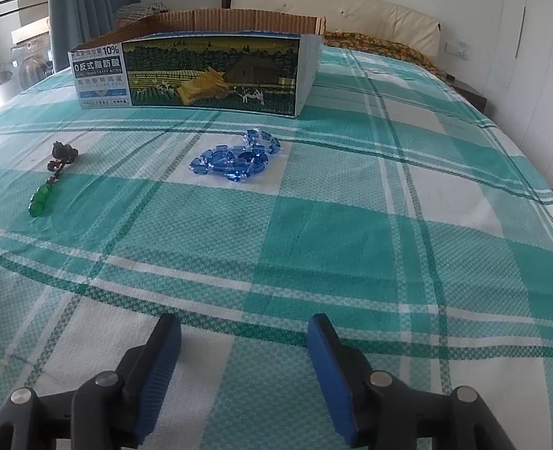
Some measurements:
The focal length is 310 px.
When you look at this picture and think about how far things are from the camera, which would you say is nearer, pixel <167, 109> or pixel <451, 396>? The nearer one is pixel <451, 396>.
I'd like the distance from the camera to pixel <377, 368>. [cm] 11.3 centimetres.
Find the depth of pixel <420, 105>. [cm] Its depth is about 37.5 centimetres.
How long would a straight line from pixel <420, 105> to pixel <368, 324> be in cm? It's about 36.5 centimetres.
